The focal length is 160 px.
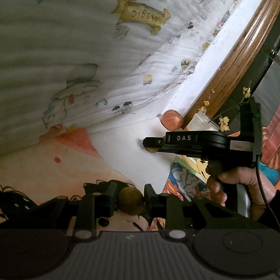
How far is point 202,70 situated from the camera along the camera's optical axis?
1.519 ft

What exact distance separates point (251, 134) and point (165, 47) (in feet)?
0.54

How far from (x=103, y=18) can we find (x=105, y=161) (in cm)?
16.2

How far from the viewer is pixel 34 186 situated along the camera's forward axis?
0.11 metres

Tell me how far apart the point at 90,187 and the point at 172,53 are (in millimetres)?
210

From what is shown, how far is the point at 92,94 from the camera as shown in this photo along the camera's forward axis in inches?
5.31

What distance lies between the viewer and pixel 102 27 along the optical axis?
0.08m

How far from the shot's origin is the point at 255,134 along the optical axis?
0.16 metres

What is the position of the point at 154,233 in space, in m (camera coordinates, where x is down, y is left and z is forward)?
(0.038, -0.006, 0.058)

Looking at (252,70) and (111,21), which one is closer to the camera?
(111,21)

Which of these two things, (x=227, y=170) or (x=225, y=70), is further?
(x=225, y=70)

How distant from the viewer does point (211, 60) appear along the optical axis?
0.44m

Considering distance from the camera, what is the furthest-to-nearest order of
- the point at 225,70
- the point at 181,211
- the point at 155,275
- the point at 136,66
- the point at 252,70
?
the point at 252,70, the point at 225,70, the point at 136,66, the point at 181,211, the point at 155,275

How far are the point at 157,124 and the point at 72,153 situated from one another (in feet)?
1.02

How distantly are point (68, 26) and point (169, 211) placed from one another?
0.372 feet

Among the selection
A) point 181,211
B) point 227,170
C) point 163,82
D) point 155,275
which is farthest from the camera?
point 163,82

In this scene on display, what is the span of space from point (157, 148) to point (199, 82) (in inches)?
13.81

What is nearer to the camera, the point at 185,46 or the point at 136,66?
the point at 136,66

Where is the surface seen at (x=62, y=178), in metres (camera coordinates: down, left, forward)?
(0.036, 0.074, 0.136)

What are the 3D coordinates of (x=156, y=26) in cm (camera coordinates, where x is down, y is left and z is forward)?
(-10.2, -1.6, 11.7)

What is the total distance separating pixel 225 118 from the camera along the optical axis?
333mm

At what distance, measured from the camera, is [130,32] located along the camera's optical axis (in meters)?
0.10

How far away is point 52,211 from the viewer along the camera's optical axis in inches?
2.99
